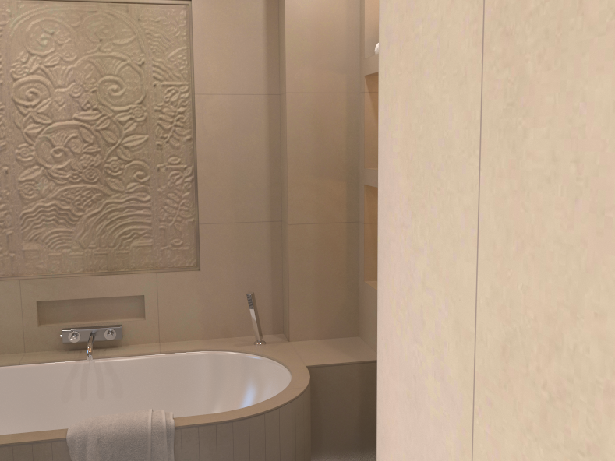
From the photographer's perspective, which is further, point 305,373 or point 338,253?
point 338,253

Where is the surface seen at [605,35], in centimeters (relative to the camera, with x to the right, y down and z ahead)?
(14, -9, 31)

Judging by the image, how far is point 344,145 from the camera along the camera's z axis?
3428mm

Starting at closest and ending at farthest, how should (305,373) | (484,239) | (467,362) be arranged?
(484,239) < (467,362) < (305,373)

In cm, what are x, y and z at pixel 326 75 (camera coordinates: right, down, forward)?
(9, -75, 336)

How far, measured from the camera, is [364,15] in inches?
130

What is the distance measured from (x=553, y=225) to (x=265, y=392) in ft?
9.85

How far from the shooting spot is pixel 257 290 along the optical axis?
3581mm

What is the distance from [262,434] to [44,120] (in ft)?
5.91

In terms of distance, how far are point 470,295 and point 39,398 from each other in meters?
3.14

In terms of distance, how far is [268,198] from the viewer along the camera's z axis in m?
3.53

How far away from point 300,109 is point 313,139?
6.2 inches

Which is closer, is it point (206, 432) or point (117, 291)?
point (206, 432)

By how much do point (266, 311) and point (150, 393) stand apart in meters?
0.71

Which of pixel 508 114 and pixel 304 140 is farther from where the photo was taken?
pixel 304 140

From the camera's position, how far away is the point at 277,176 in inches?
139

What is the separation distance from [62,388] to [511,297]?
3.17m

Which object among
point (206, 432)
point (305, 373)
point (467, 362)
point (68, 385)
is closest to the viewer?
point (467, 362)

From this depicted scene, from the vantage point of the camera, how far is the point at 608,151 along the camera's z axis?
0.31 m

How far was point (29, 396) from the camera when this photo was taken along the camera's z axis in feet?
10.5

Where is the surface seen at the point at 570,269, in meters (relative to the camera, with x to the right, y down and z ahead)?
(0.13, 0.02, 0.35)

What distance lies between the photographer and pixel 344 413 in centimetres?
320

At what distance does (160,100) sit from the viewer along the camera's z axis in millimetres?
3380
